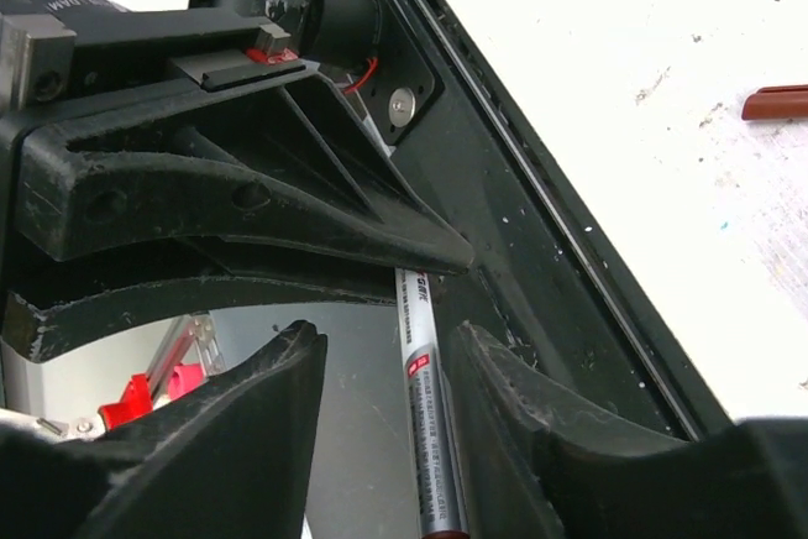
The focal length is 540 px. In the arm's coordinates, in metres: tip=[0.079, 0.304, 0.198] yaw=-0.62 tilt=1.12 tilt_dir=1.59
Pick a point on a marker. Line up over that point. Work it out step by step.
Marker: pixel (437, 481)
Spot straight below the gripper: (679, 285)
Error right in the image ~ 0.037 m (measured in the arm's xy plane; from this camera angle, the point appears left of the landing spot)
Error up in the image ~ -0.025 m
Image right, in the arm's axes = (cos(yaw), sin(yaw)) = (cos(-0.62), sin(-0.62)) = (0.814, -0.581)
Image up, in the arm's axes = (-sin(yaw), cos(yaw)) = (0.581, 0.814)
Move = error right * image right + error up * image up = 0.037 * (0.814, -0.581) + (-0.025) * (0.581, 0.814) = (0.016, -0.042) m
Goal = tip + move = (0.079, 0.304) + (0.016, -0.042) = (0.095, 0.262) m
Distance to move = sqrt(0.016**2 + (-0.042)**2) = 0.045 m
Lined up already (within 0.02 m)? 0.045 >= 0.02, so no
